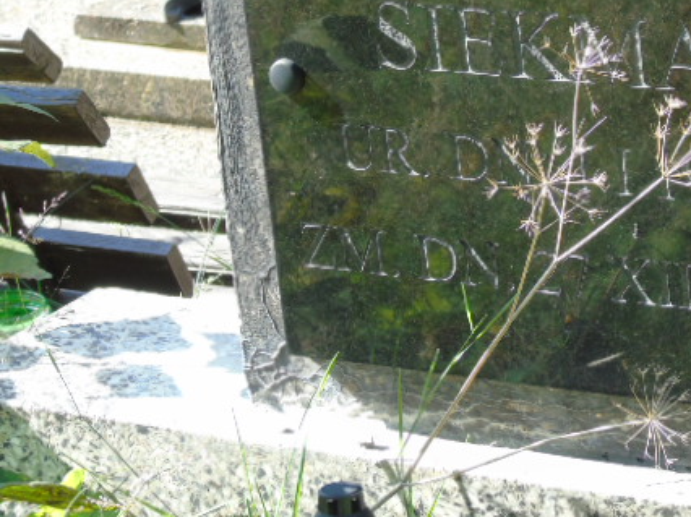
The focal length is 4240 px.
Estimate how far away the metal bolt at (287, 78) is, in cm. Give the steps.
Edges: (267, 76), (306, 76)
Physical size ~ 2.6 cm
Apparent size = 306 - 267 = 39 px
Depth = focal length * physical size / apparent size = 4240 * 2.6 / 39 = 282.7 cm
